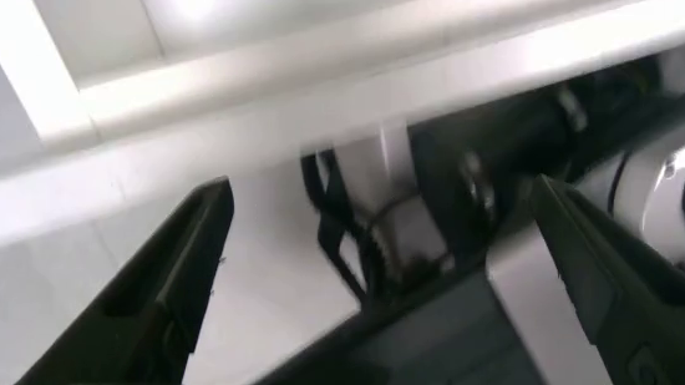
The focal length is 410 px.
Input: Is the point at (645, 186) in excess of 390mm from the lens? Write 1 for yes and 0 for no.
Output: 0
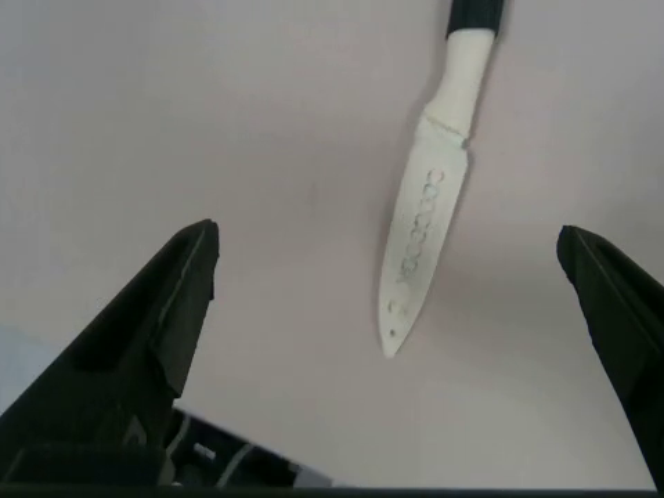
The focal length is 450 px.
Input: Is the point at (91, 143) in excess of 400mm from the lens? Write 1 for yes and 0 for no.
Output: 0
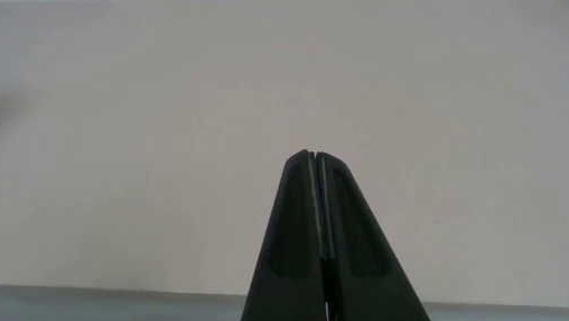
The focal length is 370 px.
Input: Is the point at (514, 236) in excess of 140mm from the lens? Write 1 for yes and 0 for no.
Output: 1
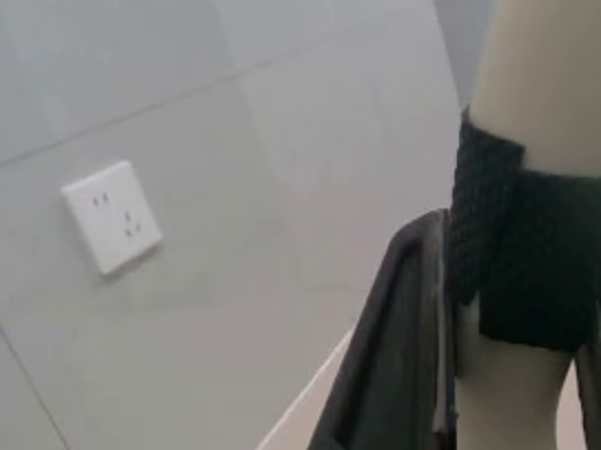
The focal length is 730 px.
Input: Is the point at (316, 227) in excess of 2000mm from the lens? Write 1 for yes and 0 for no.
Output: 0
